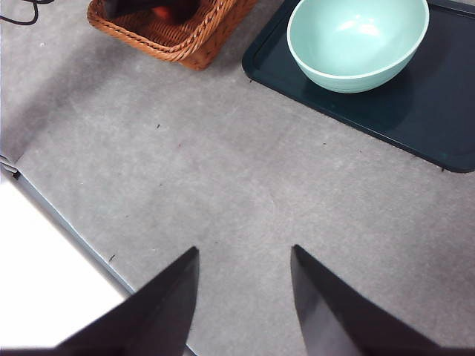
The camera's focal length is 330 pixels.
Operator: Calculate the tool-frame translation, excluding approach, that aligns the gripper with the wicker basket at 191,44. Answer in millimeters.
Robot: Move 53 millimeters to the left and 75 millimeters up.
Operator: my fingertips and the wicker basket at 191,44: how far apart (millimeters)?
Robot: That's about 283 millimeters.
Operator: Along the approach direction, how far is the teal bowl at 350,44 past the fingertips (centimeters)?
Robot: 27.1 centimeters along the approach axis.
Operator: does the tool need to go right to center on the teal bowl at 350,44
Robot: Yes.
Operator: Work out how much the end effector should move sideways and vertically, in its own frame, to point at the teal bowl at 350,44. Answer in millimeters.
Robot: In gripper coordinates, pointing the fingers straight at the teal bowl at 350,44 calls for a shift of 111 millimeters to the right and 74 millimeters up.
